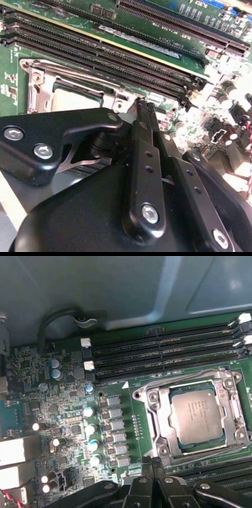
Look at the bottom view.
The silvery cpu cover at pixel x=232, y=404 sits 7.0 in from the camera.
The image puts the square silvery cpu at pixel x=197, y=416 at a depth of 6.8 in.
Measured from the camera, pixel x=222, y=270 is 5.2 in away.
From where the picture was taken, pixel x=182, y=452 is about 6.9 in away.
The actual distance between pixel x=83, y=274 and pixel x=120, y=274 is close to 0.9 in.
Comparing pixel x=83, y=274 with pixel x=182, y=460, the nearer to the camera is pixel x=83, y=274.
